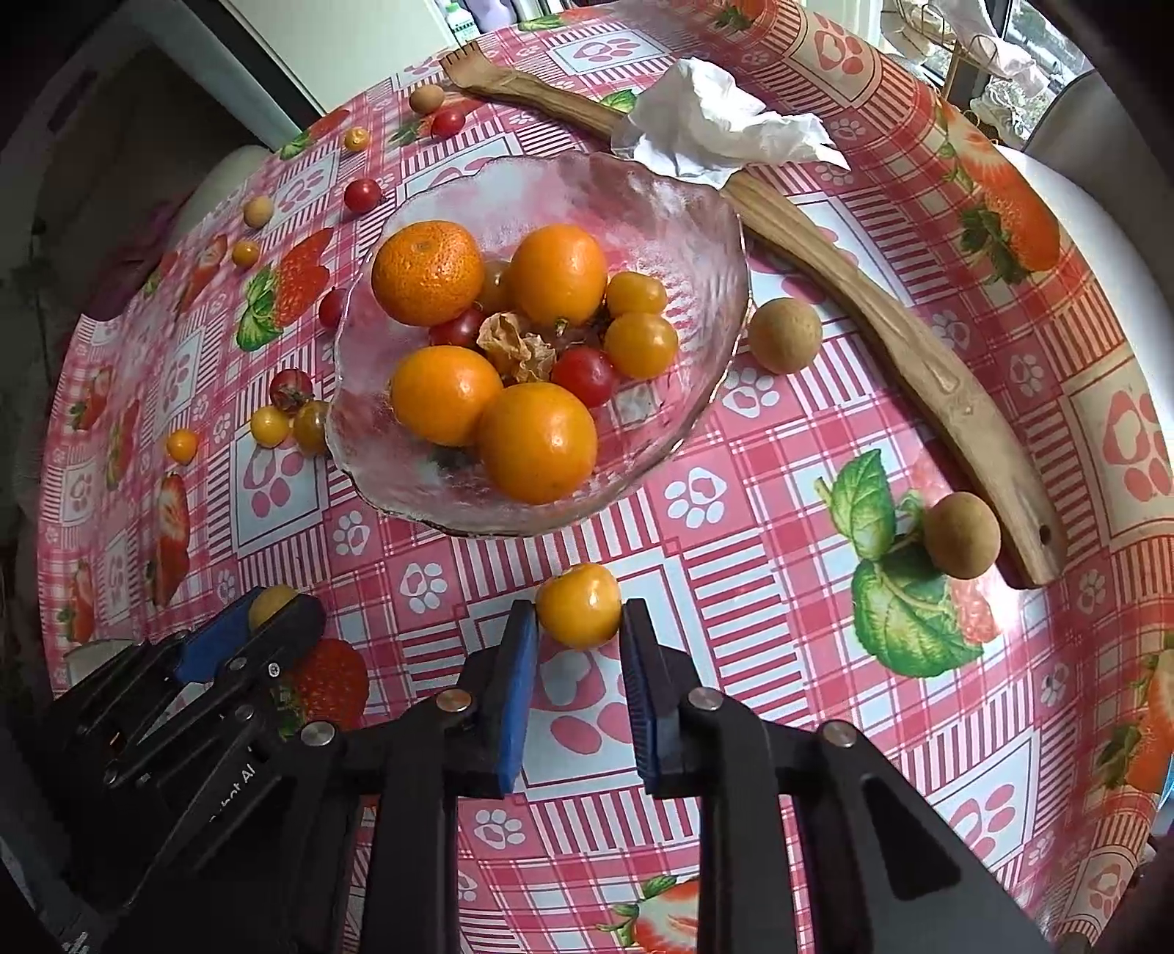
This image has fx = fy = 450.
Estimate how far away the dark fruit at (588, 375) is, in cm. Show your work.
Real size ≈ 1.9 cm
Endpoints: (561, 356), (613, 392)
Apparent size = √((613 − 561)² + (392 − 356)²) = 63 px
Depth = focal length × real size ÷ apparent size = 450 × 1.9 ÷ 63 = 13.6 cm
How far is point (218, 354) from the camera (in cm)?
22.0
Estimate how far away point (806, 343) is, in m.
0.12
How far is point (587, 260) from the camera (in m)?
0.13
